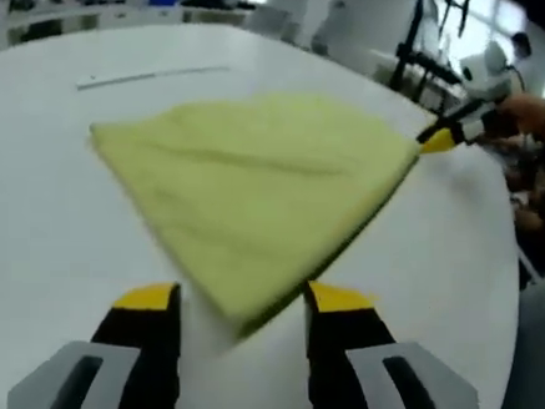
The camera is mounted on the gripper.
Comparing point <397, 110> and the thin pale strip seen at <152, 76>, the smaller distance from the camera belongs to the thin pale strip seen at <152, 76>.
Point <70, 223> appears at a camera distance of 13.6 centimeters.
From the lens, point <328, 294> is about 10.9 centimeters away.
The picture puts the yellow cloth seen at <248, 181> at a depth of 20.8 centimeters.
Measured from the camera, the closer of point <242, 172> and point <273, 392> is point <273, 392>.
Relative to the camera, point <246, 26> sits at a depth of 207.5 centimeters.
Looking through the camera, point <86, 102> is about 25.0 centimeters away.
